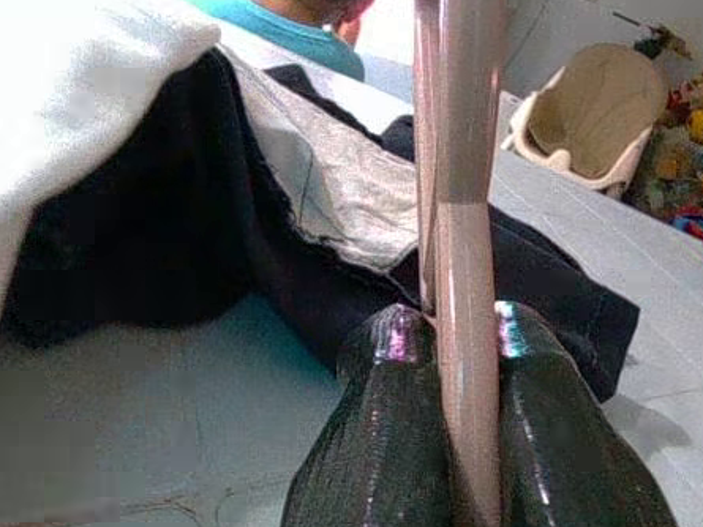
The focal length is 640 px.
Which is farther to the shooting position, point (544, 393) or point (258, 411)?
point (258, 411)

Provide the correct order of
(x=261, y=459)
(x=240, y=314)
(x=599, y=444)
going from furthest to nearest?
(x=240, y=314), (x=261, y=459), (x=599, y=444)

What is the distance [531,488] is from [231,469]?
0.459 ft

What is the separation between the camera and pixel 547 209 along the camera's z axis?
0.551m

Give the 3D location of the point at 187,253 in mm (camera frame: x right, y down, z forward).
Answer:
(-54, -3, 214)

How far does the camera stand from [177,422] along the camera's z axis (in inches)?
7.46

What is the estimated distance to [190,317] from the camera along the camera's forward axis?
0.222 meters

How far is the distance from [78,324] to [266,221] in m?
0.066

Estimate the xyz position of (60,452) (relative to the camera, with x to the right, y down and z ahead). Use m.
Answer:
(-0.074, 0.048, 0.167)

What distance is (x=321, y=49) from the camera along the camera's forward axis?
97.2 centimetres

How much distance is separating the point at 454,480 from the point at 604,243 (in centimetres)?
50.3

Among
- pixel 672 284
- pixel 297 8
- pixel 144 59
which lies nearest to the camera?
pixel 144 59

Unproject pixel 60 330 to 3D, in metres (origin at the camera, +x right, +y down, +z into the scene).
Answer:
(-0.088, 0.020, 0.199)

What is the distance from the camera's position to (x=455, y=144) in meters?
0.077

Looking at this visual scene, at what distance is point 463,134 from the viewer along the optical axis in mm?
77

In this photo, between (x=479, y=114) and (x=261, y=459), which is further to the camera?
(x=261, y=459)

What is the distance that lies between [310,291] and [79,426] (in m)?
0.082

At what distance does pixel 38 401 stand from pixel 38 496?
0.103 feet

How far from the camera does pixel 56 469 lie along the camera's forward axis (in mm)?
162

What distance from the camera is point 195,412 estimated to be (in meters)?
0.194

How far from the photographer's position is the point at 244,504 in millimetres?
173

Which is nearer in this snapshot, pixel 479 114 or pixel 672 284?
pixel 479 114

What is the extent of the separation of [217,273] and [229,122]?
0.058 meters
